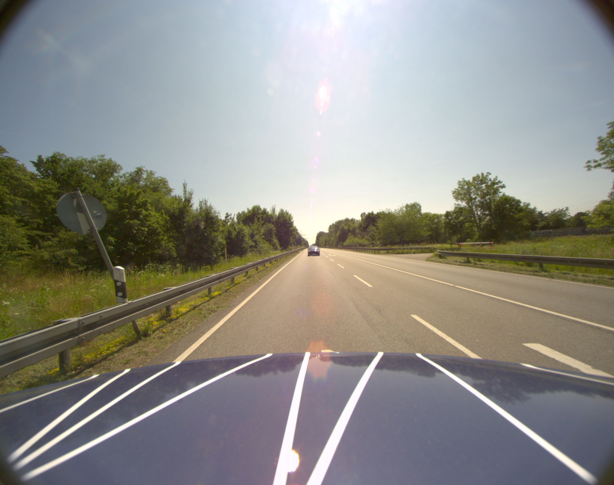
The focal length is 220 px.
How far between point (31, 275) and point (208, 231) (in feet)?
29.4

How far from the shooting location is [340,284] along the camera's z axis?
902 centimetres

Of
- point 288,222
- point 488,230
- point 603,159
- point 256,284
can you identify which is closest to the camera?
point 256,284

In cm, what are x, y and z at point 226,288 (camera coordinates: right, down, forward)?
(-302, 160, 793)

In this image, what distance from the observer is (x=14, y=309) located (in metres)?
5.98

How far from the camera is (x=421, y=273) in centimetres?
1119

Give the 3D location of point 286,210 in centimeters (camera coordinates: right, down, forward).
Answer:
(-629, -998, 6282)

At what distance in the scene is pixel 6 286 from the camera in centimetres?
942

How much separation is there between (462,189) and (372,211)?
34.3 metres

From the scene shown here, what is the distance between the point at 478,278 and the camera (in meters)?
9.42

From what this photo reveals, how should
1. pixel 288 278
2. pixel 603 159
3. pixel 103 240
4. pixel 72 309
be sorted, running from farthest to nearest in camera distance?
pixel 603 159 > pixel 103 240 > pixel 288 278 > pixel 72 309

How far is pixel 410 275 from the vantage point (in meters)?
10.8

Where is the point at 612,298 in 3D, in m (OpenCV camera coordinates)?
(8.31, 1.46, 5.88)

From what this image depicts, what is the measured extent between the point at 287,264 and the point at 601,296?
15.7m

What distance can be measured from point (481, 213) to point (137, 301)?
4465 centimetres

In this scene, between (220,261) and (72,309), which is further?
(220,261)

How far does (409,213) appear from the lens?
3895 cm

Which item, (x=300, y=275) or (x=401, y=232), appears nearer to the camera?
(x=300, y=275)

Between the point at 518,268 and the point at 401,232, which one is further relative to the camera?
the point at 401,232

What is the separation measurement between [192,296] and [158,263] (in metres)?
18.5

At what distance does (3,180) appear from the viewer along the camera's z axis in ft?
51.2

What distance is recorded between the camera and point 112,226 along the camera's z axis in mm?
16931

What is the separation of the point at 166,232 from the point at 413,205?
1860 inches
